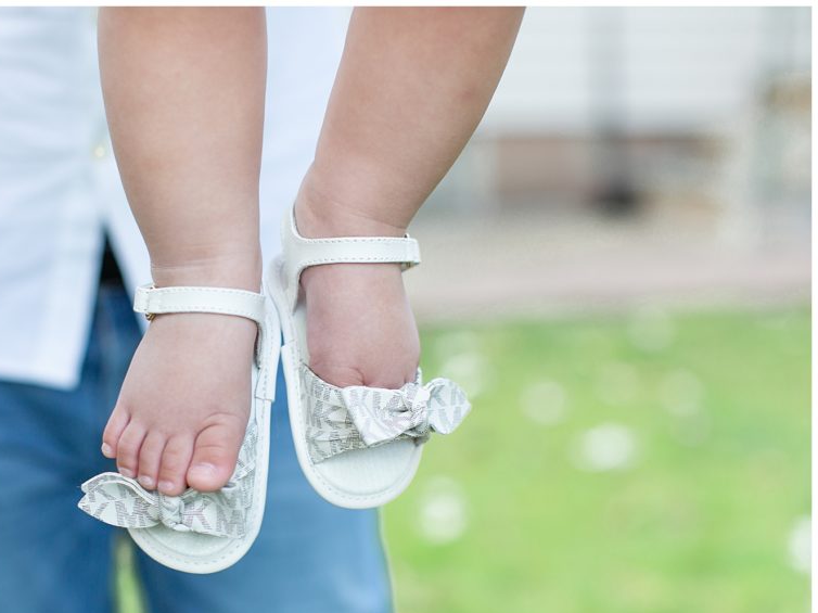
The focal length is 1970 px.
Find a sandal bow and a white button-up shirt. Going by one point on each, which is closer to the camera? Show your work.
Sandal bow: at (155, 507), depth ≈ 76.2 cm
White button-up shirt: at (12, 177), depth ≈ 111.8 cm
Depths: 76.2 < 111.8
Closer to the camera: sandal bow
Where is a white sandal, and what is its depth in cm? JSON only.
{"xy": [354, 417], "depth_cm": 74.8}
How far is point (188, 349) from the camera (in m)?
0.748
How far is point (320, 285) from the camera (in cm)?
75.9
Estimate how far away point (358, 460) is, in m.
0.766
